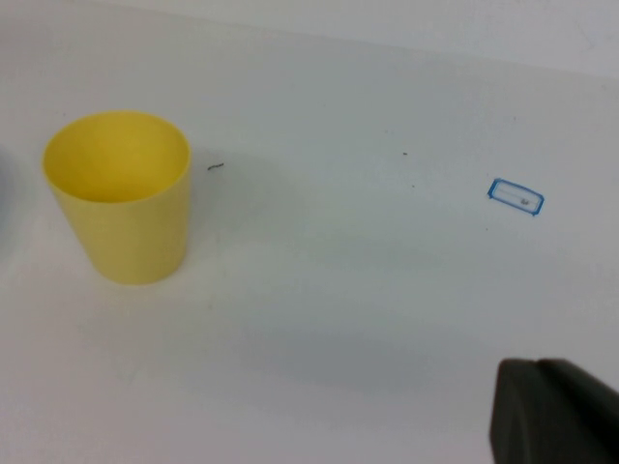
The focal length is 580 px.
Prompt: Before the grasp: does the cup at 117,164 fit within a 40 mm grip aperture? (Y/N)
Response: N.

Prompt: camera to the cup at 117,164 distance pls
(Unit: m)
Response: Around 0.356 m.

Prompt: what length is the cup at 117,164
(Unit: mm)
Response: Around 102 mm.

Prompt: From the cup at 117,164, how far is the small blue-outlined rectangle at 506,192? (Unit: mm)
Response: Around 291 mm.

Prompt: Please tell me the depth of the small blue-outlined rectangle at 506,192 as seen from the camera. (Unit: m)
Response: Around 0.459 m.

